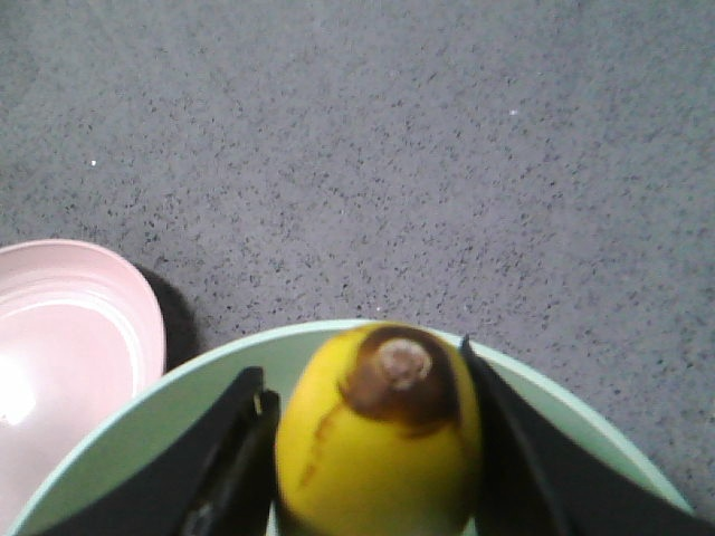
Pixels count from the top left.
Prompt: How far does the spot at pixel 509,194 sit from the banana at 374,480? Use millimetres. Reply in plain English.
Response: Between the banana at 374,480 and the spot at pixel 509,194, the distance is 265 millimeters.

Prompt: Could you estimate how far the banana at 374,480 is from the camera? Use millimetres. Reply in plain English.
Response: Looking through the camera, the banana at 374,480 is about 80 millimeters away.

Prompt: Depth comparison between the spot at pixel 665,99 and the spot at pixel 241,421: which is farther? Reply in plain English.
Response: In this photo, of the spot at pixel 665,99 and the spot at pixel 241,421, the more distant one is the spot at pixel 665,99.

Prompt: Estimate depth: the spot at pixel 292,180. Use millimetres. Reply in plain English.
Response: The camera is separated from the spot at pixel 292,180 by 358 millimeters.

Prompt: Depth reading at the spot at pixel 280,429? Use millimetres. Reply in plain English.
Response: The camera is separated from the spot at pixel 280,429 by 93 millimeters.

